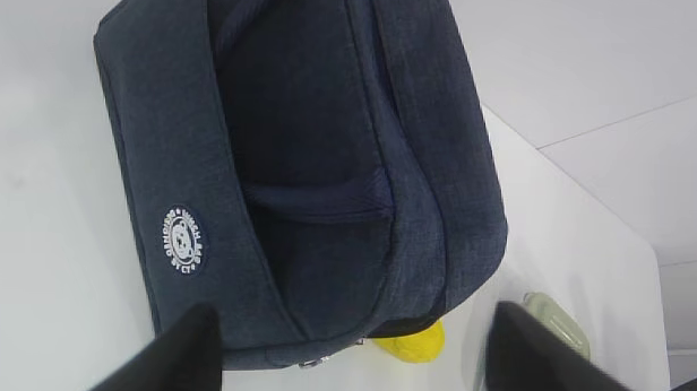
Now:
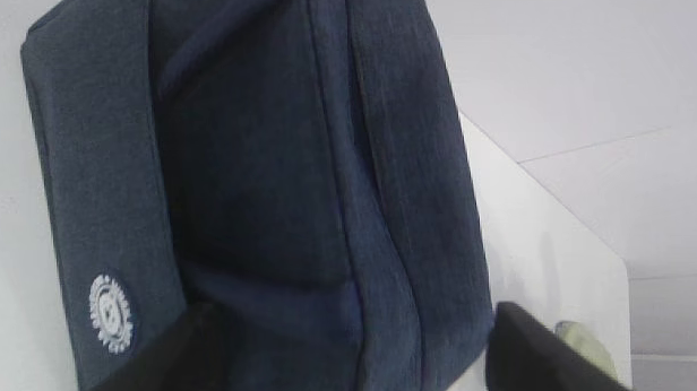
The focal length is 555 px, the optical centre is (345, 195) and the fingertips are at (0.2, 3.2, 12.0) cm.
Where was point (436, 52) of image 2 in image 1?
[445, 8]
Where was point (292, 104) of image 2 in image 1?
[327, 39]
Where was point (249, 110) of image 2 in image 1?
[292, 53]
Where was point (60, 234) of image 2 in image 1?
[134, 187]
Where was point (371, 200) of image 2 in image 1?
[396, 123]
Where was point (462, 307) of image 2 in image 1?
[479, 221]
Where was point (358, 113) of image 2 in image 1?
[381, 60]
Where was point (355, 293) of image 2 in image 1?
[386, 177]
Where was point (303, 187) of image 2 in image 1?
[339, 104]
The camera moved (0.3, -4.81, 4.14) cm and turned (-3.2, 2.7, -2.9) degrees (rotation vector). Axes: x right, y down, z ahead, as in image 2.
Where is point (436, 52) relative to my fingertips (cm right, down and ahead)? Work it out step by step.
In image 1: (445, 8)
Lens distortion: small
Corrected for the turn = (445, 8) rotated by (3.2, -2.7, 2.9) degrees = (430, -21)
Parallax in y = -21 - 52 = -73 px
Pixels from centre = -21 - 195 = -216 px
Depth = (focal length * move down - pixels from centre * move ahead) / parallax = (555 * (-4.81) - (-216) * 4.14) / (-73) = (-2669.55 - (-894.24)) / (-73) = -1775.31 / (-73) = 24.3 cm
Right of the camera = (x - centre x) * depth / focal length = (436 - 345) * 24.3 / 555 = 4.0 cm
Down from the camera = (y - centre y) * depth / focal length = (52 - 195) * 24.3 / 555 = -6.3 cm
From the fingertips = (right, down, depth) - fingertips = (4.0, -6.3, 24.3) - (0.2, 3.2, 12.0) = (3.8, -9.5, 12.3) cm
Between the fingers? no
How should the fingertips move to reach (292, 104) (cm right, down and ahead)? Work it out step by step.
In image 1: (327, 39)
Lens distortion: small
Corrected for the turn = (327, 39) rotated by (3.2, -2.7, 2.9) degrees = (309, 3)
Parallax in y = 3 - 104 = -101 px
Pixels from centre = 3 - 195 = -192 px
Depth = (focal length * move down - pixels from centre * move ahead) / parallax = (555 * (-4.81) - (-192) * 4.14) / (-101) = (-2669.55 - (-794.88)) / (-101) = -1874.67 / (-101) = 18.6 cm
Right of the camera = (x - centre x) * depth / focal length = (292 - 345) * 18.6 / 555 = -1.8 cm
Down from the camera = (y - centre y) * depth / focal length = (104 - 195) * 18.6 / 555 = -3.0 cm
From the fingertips = (right, down, depth) - fingertips = (-1.8, -3.0, 18.6) - (0.2, 3.2, 12.0) = (-2.0, -6.2, 6.6) cm
Between the fingers? no
